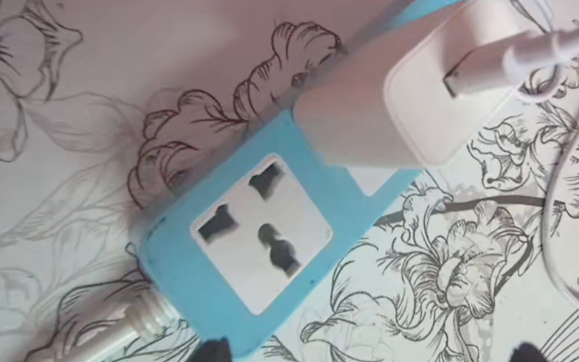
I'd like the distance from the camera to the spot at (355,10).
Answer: 7.9 in
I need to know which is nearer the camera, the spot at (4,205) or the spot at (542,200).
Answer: the spot at (4,205)
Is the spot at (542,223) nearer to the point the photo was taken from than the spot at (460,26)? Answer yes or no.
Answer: no
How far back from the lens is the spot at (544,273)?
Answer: 9.4 in
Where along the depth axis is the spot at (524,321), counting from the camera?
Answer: 9.2 in
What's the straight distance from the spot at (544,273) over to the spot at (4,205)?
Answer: 8.8 in
